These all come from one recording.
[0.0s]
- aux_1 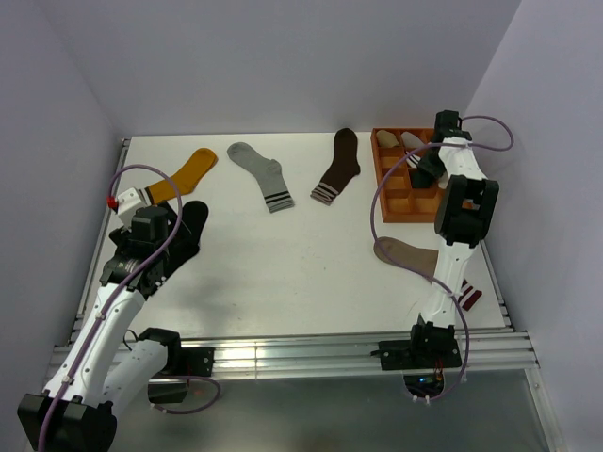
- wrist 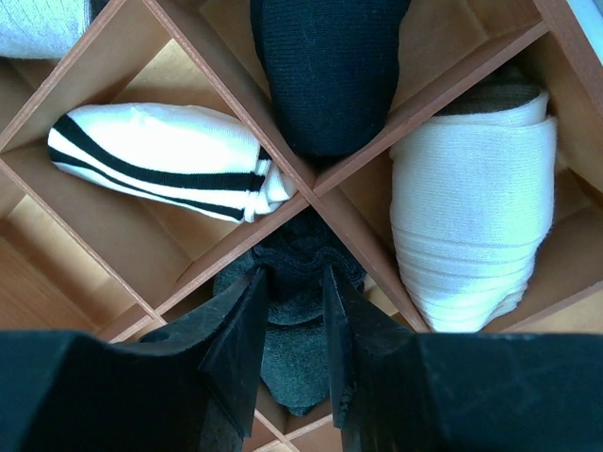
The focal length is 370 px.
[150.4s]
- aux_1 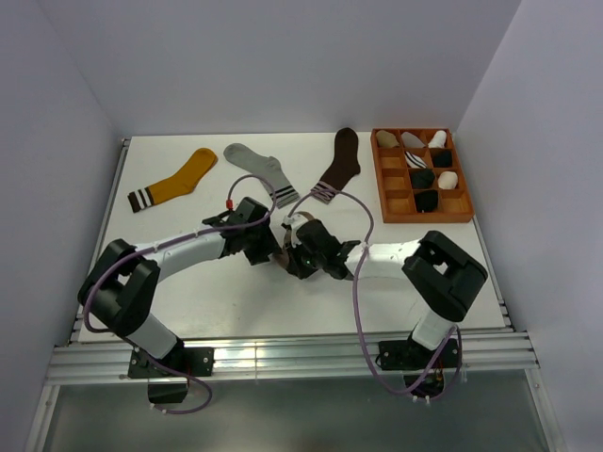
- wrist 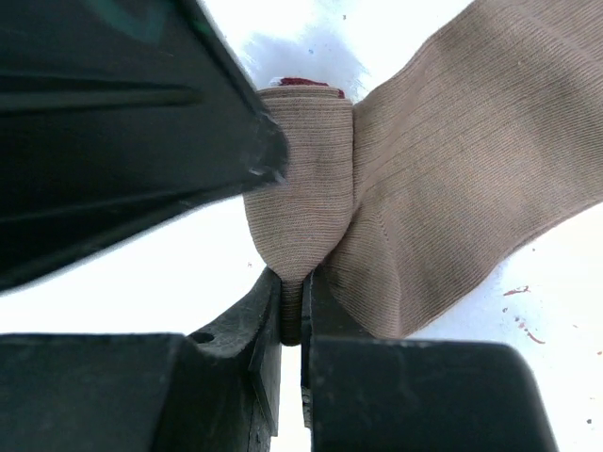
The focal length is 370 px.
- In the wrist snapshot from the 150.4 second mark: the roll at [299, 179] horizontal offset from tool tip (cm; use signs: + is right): 0.2
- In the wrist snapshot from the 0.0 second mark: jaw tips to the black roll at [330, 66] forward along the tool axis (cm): 2.6
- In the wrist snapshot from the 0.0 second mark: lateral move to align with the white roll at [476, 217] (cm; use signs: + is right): 5.8
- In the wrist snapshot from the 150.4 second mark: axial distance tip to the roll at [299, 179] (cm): 0.9
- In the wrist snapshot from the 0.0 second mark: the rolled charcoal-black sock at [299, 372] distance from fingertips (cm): 4.6
